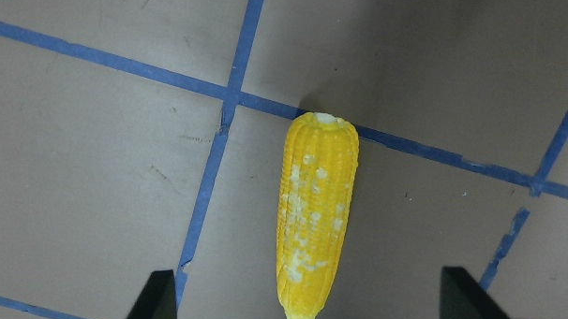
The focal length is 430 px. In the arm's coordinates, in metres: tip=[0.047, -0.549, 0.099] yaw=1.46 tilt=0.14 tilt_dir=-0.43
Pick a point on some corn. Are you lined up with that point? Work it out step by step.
Corn: at (321, 144)
Spot straight below the gripper: (300, 175)
Error right in the image ≈ 0.013 m
Error up in the image ≈ 0.020 m
Image right, in the arm's axes = (cos(yaw), sin(yaw)) = (cos(1.46), sin(1.46)) = (0.111, 0.994)
Image up, in the arm's axes = (-sin(yaw), cos(yaw)) = (-0.994, 0.111)
Move = error right × image right + error up × image up = 0.013 × (0.111, 0.994) + 0.020 × (-0.994, 0.111) = (-0.018, 0.015) m
Target = tip + move = (0.047, -0.549) + (-0.018, 0.015) = (0.029, -0.534) m
Distance to move = √((-0.018)² + 0.015²) = 0.023 m
Lined up (within 0.02 m)? 0.023 ≥ 0.02, so no
